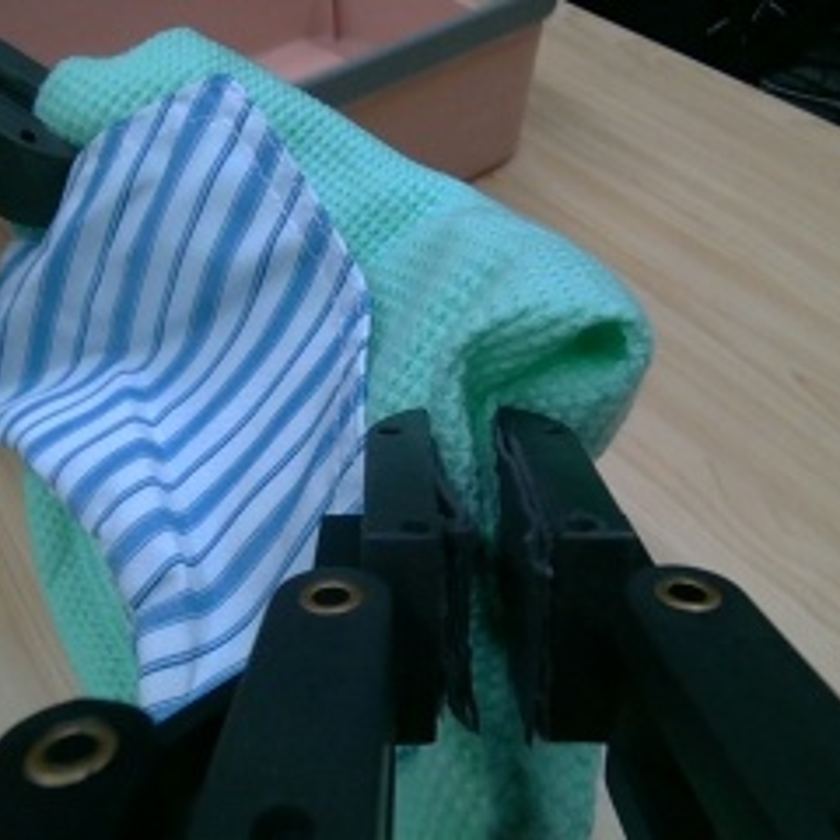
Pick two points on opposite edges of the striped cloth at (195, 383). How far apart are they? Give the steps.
Actual size ≈ 6.8 cm
Opposite edges: (49, 483), (359, 273)
Size in the image = √((359 - 49)² + (483 - 273)²) = 374 px
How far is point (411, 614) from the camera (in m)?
0.074
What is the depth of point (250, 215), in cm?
13.9
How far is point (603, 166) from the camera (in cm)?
39.7
